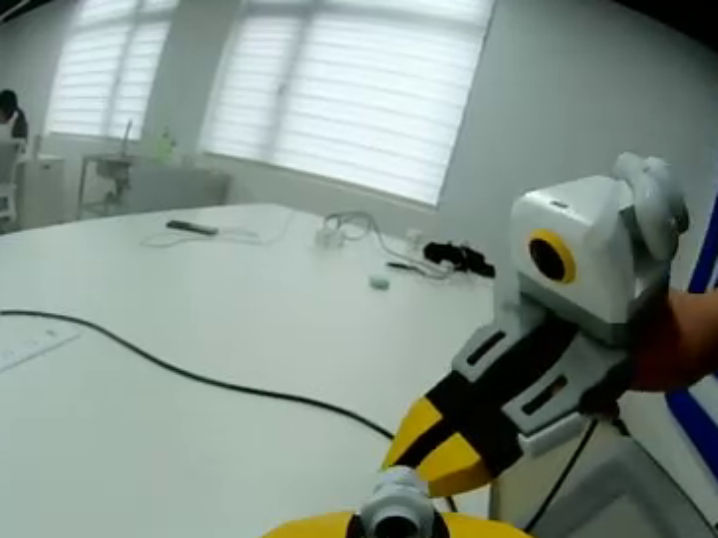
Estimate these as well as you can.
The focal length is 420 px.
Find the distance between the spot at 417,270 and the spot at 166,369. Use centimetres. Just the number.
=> 104.4
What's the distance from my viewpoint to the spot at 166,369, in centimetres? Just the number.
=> 48.6
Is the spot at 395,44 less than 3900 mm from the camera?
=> Yes.
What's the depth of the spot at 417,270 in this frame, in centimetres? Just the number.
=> 142.2
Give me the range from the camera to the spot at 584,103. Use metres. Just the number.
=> 1.931
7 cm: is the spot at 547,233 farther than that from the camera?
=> Yes.
